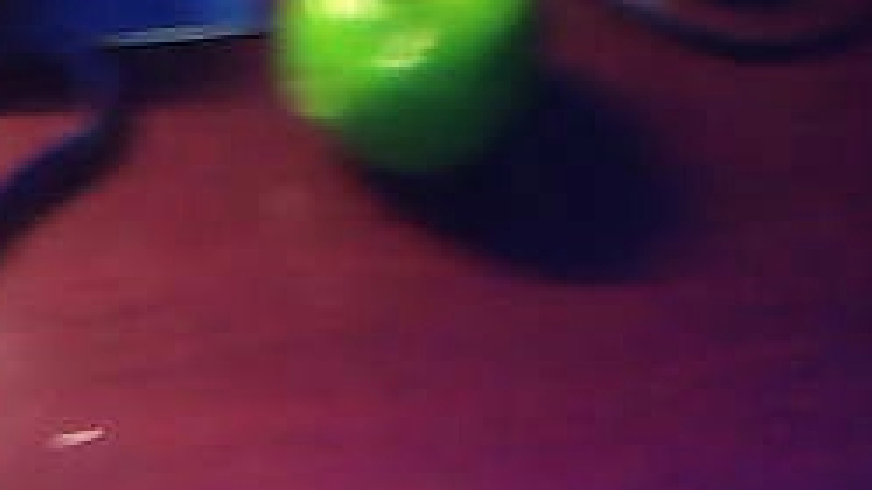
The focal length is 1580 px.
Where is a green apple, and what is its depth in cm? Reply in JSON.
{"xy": [407, 12], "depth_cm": 46.9}
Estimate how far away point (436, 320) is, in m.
0.49
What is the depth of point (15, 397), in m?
0.47
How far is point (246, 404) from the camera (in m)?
0.47
